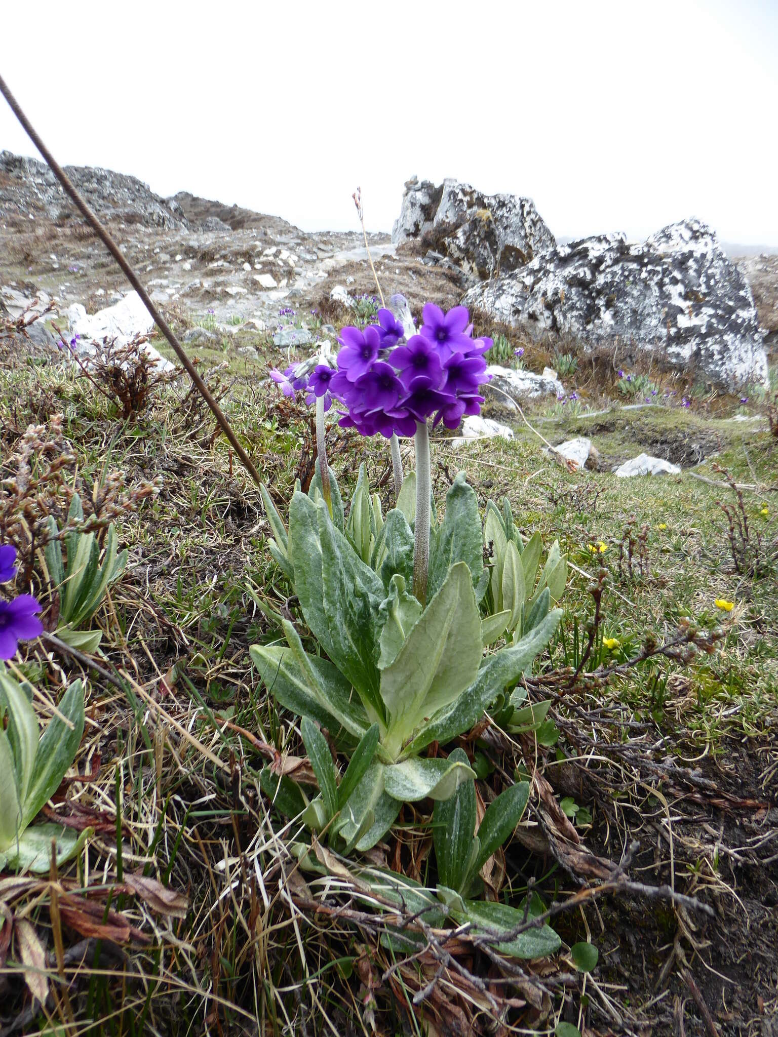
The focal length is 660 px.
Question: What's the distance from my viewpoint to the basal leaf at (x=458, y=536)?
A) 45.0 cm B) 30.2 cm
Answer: B)

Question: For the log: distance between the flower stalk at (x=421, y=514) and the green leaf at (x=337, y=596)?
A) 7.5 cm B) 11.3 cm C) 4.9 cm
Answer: C)

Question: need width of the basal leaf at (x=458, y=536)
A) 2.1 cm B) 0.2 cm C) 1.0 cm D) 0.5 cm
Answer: A)

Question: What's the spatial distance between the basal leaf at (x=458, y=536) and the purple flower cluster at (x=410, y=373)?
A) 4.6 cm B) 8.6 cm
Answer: B)

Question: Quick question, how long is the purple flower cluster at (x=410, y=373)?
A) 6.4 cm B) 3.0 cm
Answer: A)

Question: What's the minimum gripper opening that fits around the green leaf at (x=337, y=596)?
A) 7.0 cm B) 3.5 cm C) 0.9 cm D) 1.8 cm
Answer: B)

